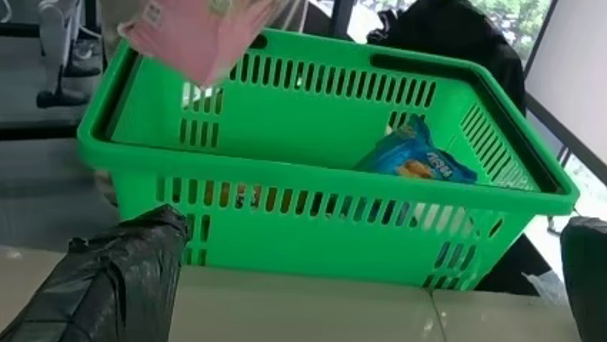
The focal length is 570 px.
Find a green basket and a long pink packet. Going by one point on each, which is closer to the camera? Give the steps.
Green basket: at (370, 226), depth ≈ 47.7 cm
Long pink packet: at (199, 23), depth ≈ 37.2 cm
Depths: 37.2 < 47.7
Closer: long pink packet
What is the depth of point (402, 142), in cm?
64.1
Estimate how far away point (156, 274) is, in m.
0.086
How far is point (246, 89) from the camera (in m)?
0.668
